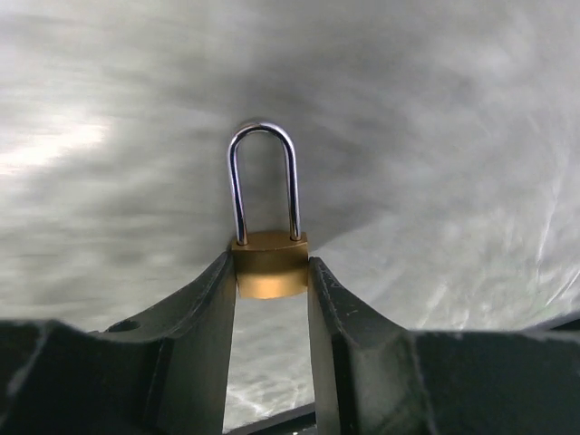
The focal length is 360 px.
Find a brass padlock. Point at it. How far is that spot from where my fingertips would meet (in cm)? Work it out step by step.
Where the fingertips would meet: at (274, 262), depth ~ 14.9 cm
Brass padlock: at (270, 258), depth ~ 13.7 cm
Ahead = object depth - fingertip depth = 13.7 - 14.9 = -1.2 cm
Right of the fingertips ~ -0.1 cm
Down from the fingertips ~ -0.3 cm
Total distance = sqrt(ahead**2 + right**2 + down**2) = sqrt((-1.2)**2 + (-0.1)**2 + (-0.3)**2) = 1.2 cm
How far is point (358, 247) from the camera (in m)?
0.17
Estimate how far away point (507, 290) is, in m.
0.22
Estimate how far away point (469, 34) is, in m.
0.12
